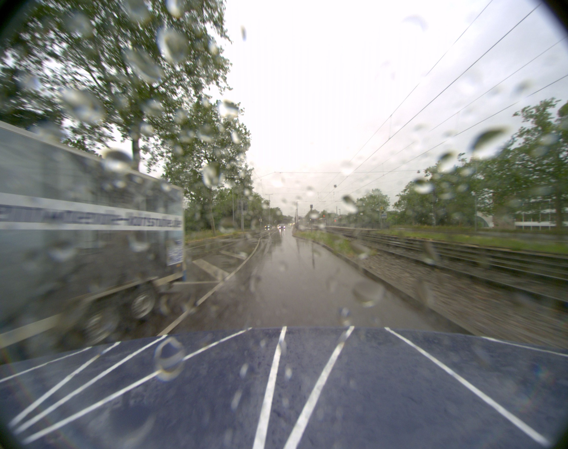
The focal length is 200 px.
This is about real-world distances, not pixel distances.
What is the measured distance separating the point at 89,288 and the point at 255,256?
8.31 m

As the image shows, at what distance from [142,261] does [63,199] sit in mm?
1533

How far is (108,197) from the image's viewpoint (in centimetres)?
301

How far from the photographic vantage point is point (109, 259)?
3.00 metres

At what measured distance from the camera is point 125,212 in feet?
10.8

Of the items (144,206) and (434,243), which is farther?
(434,243)

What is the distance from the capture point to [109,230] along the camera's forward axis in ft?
9.87

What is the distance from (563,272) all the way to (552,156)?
2354 cm

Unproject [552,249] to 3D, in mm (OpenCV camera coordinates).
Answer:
(10818, 908, 8065)

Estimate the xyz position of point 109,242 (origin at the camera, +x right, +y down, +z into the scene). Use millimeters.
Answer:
(-2648, 231, 3007)

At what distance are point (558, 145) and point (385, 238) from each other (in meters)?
17.9

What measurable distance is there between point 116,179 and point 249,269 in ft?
17.1

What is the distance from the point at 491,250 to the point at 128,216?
14.4 m

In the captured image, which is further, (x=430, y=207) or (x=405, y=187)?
(x=430, y=207)

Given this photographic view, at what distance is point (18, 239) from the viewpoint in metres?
2.04

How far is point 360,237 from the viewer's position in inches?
736

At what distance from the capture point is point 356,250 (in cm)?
846

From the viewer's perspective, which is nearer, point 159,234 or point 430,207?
point 159,234

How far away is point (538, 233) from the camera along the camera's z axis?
2199 centimetres

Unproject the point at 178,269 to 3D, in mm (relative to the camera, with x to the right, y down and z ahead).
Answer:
(-2503, 1005, 4696)

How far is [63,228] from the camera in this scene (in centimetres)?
243

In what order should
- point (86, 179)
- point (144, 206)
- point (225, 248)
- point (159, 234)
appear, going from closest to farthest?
point (86, 179) → point (144, 206) → point (159, 234) → point (225, 248)

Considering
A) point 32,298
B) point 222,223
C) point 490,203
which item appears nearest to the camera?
point 32,298
